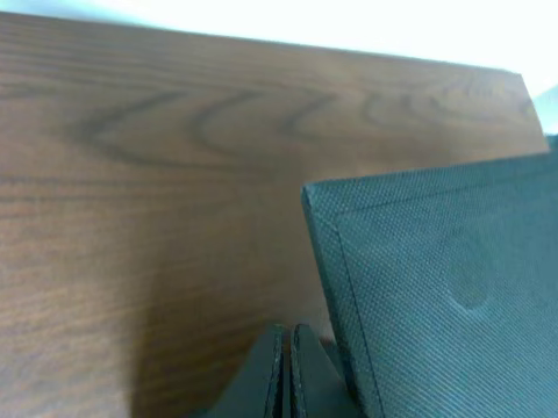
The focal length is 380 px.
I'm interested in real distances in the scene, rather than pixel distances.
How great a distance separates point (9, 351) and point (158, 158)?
17.5cm

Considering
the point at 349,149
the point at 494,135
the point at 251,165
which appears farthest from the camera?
the point at 494,135

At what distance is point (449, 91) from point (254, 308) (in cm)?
50.9

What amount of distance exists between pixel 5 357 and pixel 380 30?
1.768 ft

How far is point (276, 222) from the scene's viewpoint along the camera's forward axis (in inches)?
14.88

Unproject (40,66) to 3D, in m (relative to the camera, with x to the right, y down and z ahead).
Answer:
(-0.187, -0.112, 0.296)

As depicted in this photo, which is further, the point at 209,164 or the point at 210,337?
the point at 209,164

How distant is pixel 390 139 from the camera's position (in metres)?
0.51

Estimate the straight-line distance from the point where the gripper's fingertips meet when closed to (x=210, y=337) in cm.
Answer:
23.9

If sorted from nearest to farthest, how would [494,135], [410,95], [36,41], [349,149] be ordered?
[36,41], [349,149], [410,95], [494,135]

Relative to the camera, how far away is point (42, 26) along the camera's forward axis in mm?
304

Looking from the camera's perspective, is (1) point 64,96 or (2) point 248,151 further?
(2) point 248,151

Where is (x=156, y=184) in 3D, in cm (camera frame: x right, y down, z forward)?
(-10.4, -2.1, 32.2)

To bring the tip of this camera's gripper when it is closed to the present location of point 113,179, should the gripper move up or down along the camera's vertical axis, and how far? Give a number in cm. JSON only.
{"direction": "up", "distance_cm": 5.8}

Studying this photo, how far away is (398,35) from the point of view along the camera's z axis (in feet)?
1.76

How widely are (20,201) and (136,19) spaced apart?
0.21m

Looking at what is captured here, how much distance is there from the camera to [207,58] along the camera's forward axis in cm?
38.2

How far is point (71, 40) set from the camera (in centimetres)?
31.3

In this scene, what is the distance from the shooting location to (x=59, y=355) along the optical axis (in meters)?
0.26

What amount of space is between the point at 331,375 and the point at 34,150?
11.58 inches

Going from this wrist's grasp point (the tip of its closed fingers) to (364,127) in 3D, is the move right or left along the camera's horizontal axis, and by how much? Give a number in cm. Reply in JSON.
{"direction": "right", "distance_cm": 11.0}

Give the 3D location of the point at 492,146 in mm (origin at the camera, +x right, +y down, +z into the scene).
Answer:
(378, -110, 661)

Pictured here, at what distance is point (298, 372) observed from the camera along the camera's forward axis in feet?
0.22

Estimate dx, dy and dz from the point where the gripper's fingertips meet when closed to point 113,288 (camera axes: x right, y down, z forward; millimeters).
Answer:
(-125, 26, 190)

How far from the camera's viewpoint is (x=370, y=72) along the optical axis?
0.52m

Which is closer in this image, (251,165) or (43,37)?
(43,37)

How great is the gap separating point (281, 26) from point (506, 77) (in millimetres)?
568
